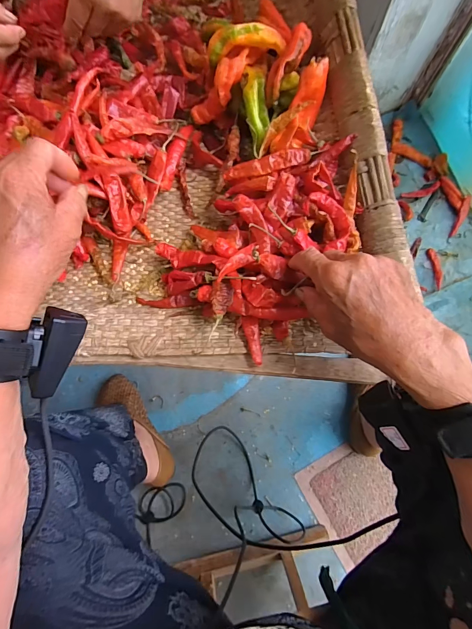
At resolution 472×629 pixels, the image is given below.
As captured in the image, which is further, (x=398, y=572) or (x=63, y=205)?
(x=398, y=572)

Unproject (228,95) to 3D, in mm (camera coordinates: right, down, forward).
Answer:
(-8, -246, 378)

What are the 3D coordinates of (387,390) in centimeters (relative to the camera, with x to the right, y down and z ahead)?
(12.2, 6.1, 27.2)

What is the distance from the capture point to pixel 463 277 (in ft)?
2.678

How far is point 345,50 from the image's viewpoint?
14.41 inches

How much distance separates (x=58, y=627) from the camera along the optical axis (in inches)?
10.19

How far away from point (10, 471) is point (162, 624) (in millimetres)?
225

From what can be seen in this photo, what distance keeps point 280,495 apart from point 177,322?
50.4cm

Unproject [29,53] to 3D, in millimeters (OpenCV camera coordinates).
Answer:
(-262, -330, 427)

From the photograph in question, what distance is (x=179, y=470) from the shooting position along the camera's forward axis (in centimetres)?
69.1

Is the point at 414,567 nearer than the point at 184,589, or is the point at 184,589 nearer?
the point at 414,567

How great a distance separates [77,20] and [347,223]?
1.202 ft

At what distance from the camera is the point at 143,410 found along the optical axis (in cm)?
67.8

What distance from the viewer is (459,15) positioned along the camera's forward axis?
0.705 metres

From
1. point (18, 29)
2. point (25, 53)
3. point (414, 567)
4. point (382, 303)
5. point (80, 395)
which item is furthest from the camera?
point (80, 395)

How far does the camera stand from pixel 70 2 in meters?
0.356

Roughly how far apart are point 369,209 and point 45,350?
324mm

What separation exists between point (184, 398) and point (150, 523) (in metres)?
0.242

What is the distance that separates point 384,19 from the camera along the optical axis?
0.653m

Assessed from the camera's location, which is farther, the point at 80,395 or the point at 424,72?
the point at 424,72

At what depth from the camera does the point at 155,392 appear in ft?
2.374

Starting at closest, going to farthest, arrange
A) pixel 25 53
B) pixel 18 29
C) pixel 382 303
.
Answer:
pixel 382 303, pixel 18 29, pixel 25 53

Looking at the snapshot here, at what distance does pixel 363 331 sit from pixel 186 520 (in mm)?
605
